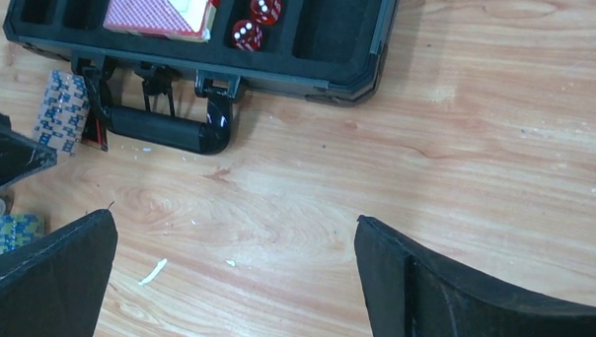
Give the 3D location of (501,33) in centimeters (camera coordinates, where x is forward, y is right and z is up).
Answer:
(30.9, 14.0, 9.4)

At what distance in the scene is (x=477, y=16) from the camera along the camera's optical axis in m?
0.314

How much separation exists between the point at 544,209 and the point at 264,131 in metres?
0.198

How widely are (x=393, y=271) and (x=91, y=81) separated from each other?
0.317 metres

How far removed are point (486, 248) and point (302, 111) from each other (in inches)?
6.31

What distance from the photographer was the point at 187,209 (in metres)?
0.345

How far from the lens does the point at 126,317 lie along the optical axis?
344 millimetres

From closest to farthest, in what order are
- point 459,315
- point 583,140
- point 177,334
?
point 459,315, point 583,140, point 177,334

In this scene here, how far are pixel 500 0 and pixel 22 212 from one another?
44.7 cm

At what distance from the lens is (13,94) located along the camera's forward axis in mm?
408

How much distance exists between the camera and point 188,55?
30.3cm

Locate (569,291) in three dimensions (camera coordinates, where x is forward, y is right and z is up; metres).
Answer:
(0.279, 0.166, -0.076)

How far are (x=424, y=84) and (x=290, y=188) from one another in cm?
12.3

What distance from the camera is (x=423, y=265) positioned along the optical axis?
0.096 meters

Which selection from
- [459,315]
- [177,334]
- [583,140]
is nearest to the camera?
[459,315]

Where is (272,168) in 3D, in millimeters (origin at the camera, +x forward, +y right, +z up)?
(333, -21, 0)

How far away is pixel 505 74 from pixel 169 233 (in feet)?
0.914

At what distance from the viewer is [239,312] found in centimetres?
32.3

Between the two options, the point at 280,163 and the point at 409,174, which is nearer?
the point at 409,174

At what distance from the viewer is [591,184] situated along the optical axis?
0.285m

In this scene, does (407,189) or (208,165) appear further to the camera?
(208,165)

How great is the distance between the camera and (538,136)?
0.295 m

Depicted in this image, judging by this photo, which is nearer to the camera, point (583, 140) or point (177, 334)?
point (583, 140)
